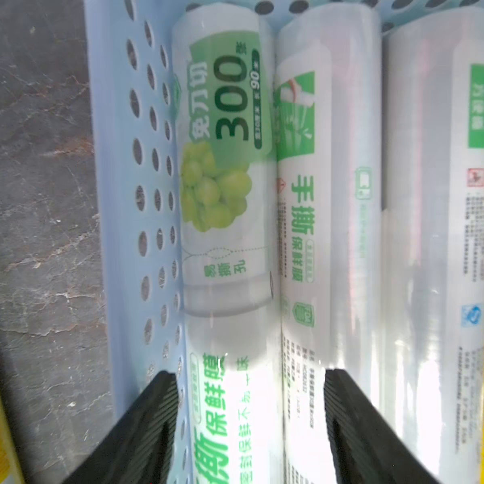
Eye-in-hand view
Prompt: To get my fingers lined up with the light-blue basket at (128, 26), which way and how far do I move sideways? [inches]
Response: Left: 1.5 in

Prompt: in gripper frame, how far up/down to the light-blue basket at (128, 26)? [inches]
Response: Up: 4.1 in

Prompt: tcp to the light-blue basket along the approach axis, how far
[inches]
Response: About 1.7 in

